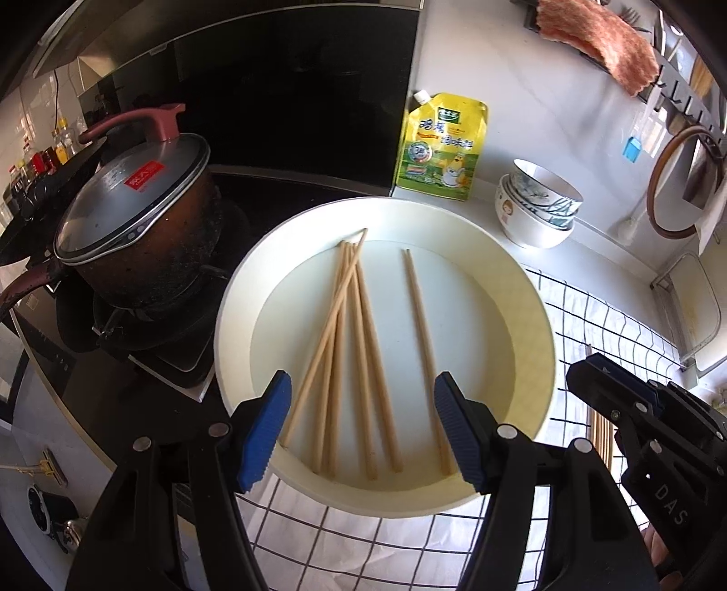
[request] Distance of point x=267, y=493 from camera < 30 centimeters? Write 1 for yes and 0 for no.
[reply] 1
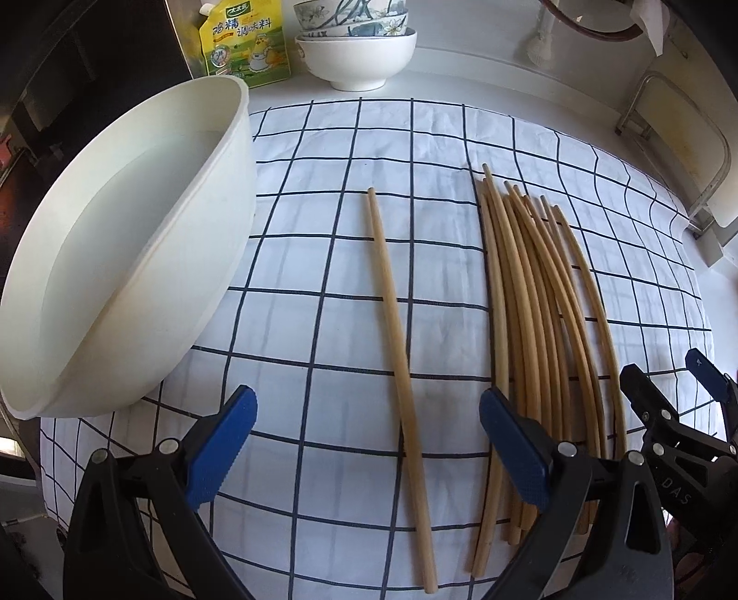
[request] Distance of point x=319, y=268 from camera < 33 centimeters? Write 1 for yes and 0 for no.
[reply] 1
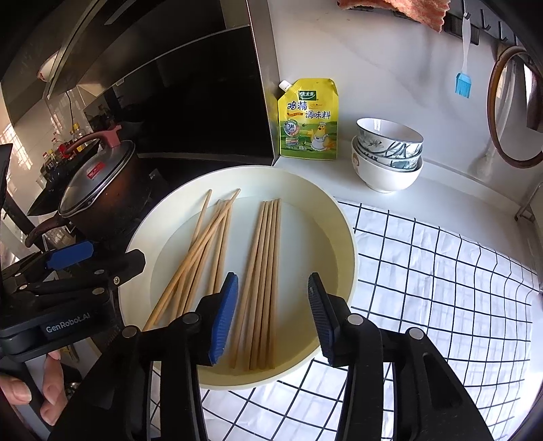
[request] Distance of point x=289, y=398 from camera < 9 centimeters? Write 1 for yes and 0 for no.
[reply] 0
